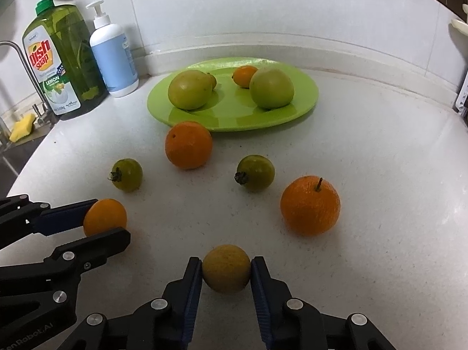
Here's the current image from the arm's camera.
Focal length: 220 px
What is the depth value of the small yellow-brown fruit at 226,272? approx. 10.6 cm
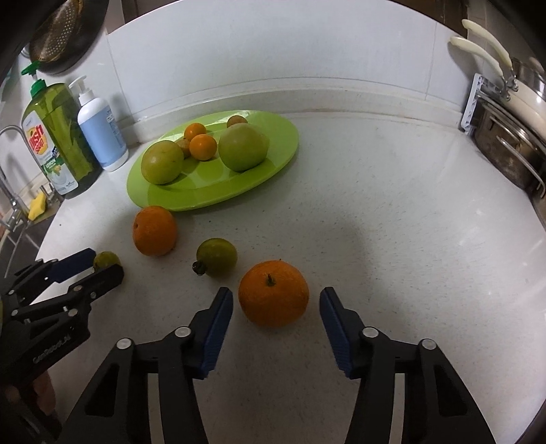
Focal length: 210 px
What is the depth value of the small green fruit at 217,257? approx. 13.4 cm
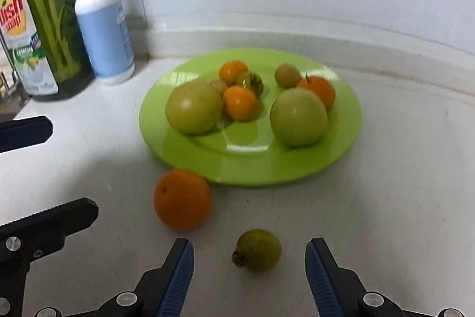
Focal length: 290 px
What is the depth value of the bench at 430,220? approx. 20.2 cm
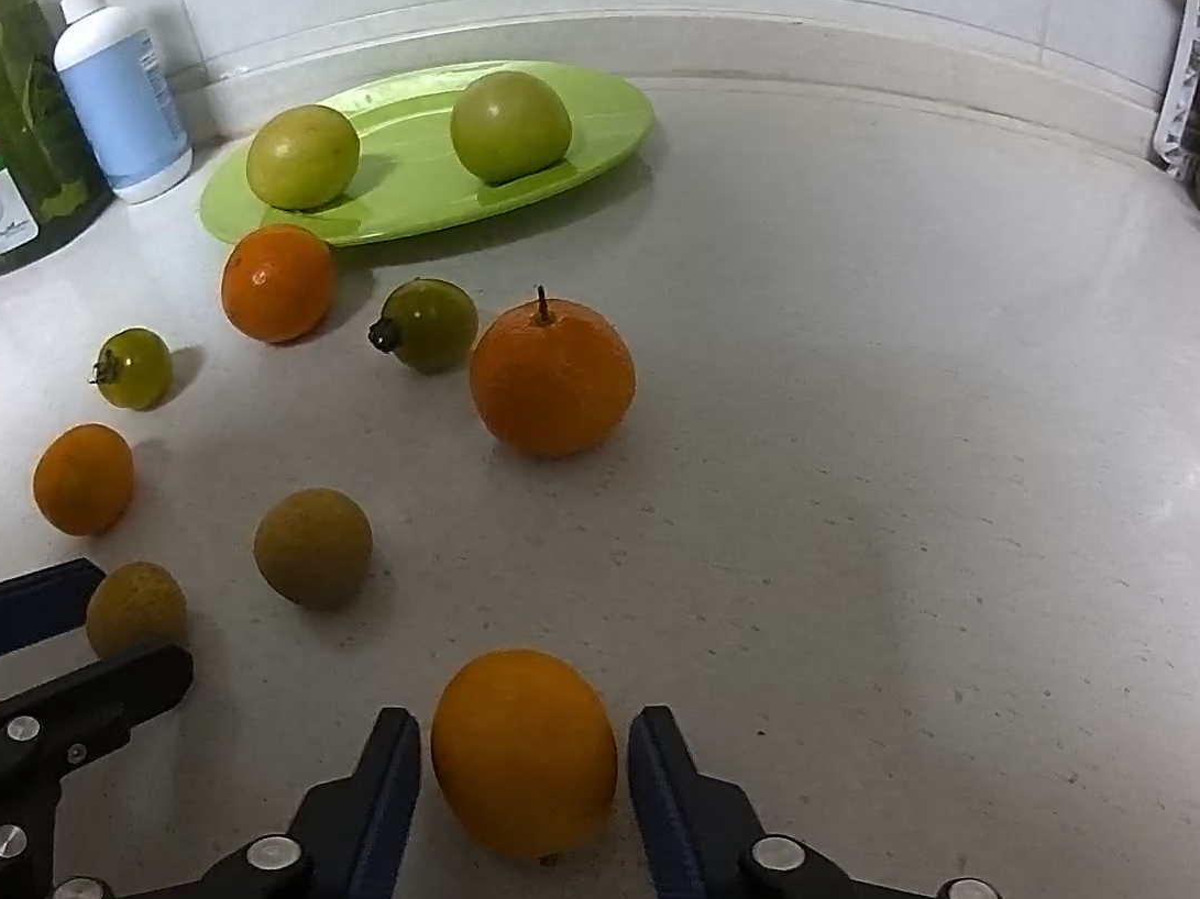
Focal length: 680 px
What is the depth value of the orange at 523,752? approx. 10.3 cm
